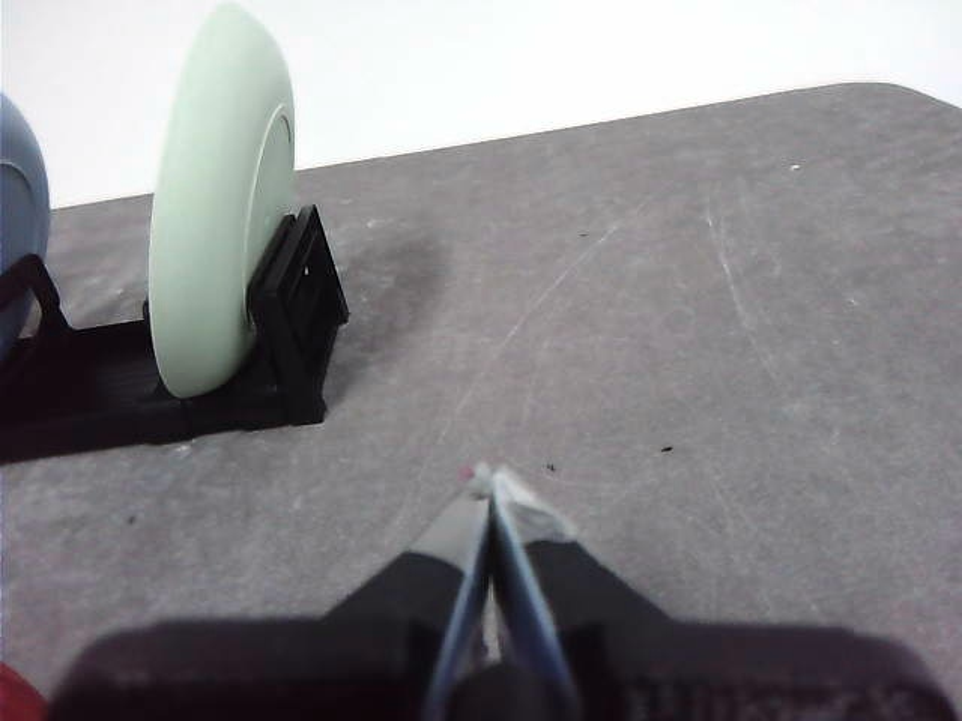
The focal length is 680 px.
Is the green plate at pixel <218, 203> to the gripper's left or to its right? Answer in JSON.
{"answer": "left"}

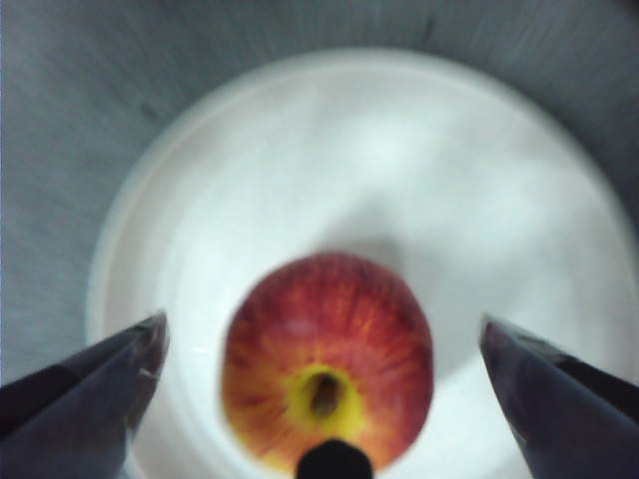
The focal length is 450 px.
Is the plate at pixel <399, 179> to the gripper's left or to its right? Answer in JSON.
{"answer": "right"}

